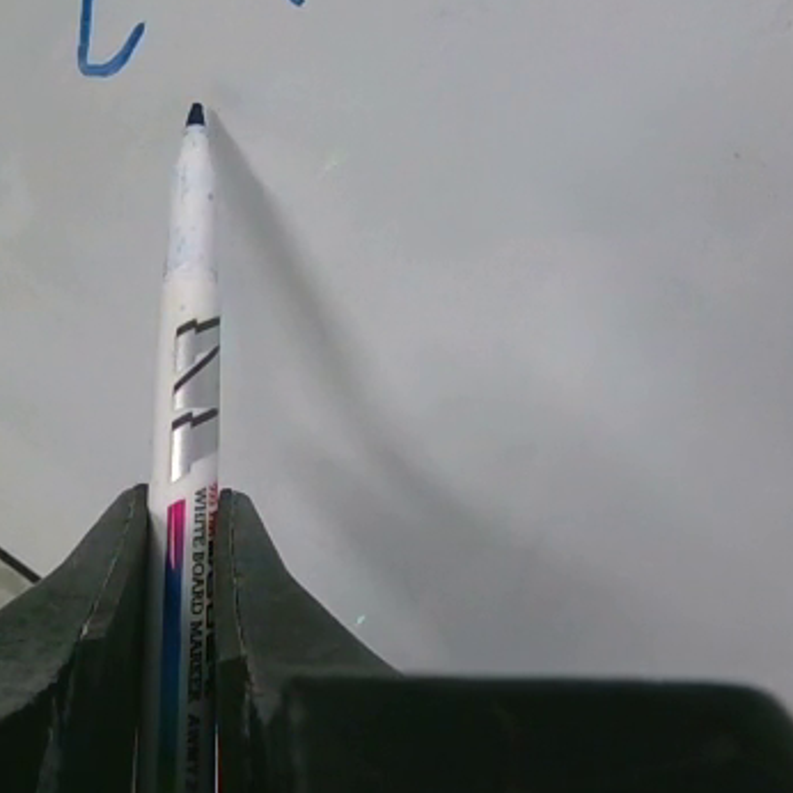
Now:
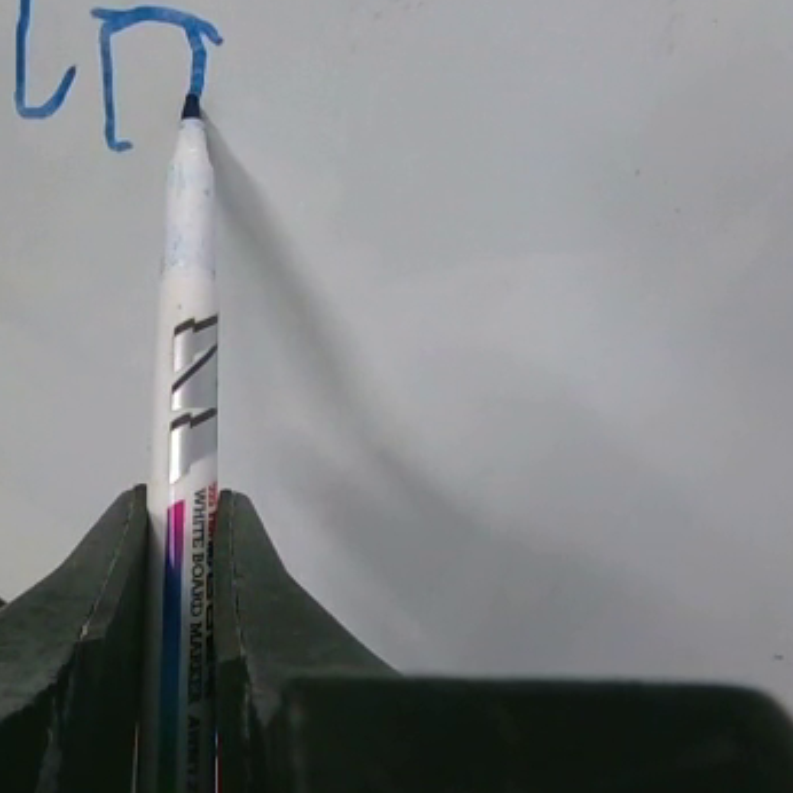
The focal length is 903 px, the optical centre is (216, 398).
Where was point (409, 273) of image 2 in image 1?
[479, 242]
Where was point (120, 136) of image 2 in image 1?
[185, 98]
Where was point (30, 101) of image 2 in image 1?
[93, 58]
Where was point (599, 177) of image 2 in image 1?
[688, 146]
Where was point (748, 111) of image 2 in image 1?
out of view
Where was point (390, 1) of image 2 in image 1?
out of view
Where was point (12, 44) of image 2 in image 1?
out of view
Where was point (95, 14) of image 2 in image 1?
out of view
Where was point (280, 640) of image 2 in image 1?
on the gripper
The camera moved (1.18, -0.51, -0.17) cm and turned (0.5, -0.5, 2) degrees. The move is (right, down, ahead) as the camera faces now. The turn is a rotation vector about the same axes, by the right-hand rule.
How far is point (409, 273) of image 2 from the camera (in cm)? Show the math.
Match in image 1: (479, 242)
Lens distortion: small
With the camera's turn undone = (479, 242) rotated by (-0.5, 0.5, -2) degrees = (482, 240)
Parallax in x = 482 - 409 = 73 px
Pixels from centre = 482 - 216 = 266 px
Depth = (focal length * move right - pixels from centre * move ahead) / parallax = (903 * 1.18 - 266 * (-0.17)) / 73 = (1065.54 - (-45.22)) / 73 = 1110.76 / 73 = 15.2 cm
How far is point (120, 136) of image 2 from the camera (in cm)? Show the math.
Match in image 1: (185, 98)
Lens distortion: small
With the camera's turn undone = (185, 98) rotated by (-0.5, 0.5, -2) degrees = (183, 108)
Parallax in x = 183 - 120 = 63 px
Pixels from centre = 183 - 216 = -33 px
Depth = (focal length * move right - pixels from centre * move ahead) / parallax = (903 * 1.18 - (-33) * (-0.17)) / 63 = (1065.54 - 5.61) / 63 = 1059.93 / 63 = 16.8 cm
